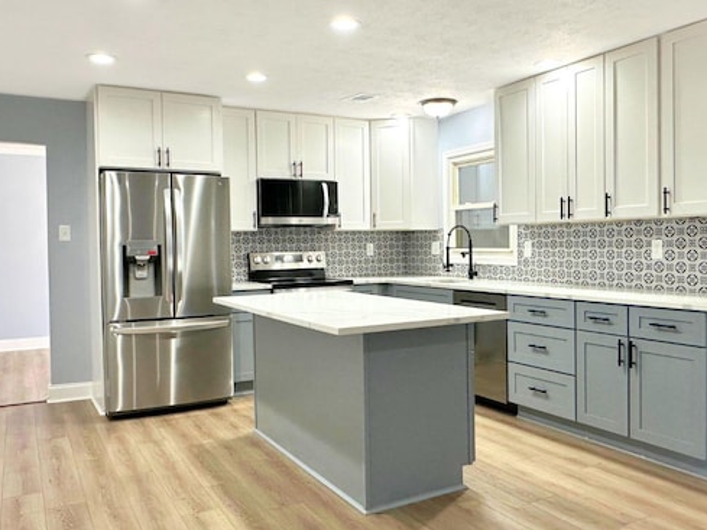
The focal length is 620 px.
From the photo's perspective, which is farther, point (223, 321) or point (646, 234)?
point (223, 321)

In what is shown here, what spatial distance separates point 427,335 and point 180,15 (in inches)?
79.8

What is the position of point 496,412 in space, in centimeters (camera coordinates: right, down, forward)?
(102, 105, 442)

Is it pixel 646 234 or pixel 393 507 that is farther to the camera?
pixel 646 234

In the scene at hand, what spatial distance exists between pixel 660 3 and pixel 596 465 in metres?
2.39

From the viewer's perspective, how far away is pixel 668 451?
3234mm

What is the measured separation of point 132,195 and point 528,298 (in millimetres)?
2870

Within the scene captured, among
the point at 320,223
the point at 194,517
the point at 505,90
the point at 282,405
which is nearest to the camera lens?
the point at 194,517

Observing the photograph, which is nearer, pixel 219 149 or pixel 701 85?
pixel 701 85

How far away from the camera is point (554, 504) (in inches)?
111

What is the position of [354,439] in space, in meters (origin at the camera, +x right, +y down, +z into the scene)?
(0.01, 0.79, 2.82)

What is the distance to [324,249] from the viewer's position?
19.7 ft

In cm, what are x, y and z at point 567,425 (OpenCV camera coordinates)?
(135, 101, 389)

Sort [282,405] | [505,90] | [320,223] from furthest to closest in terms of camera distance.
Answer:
1. [320,223]
2. [505,90]
3. [282,405]

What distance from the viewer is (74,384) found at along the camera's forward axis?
5100mm

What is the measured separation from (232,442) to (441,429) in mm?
1526

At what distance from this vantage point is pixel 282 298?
150 inches

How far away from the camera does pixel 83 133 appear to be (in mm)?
5073

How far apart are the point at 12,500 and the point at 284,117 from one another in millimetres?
3599

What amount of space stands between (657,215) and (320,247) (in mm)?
3194

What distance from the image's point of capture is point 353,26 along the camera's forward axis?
336 cm

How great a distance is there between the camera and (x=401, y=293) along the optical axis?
17.7 ft

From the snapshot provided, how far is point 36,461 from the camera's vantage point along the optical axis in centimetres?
363
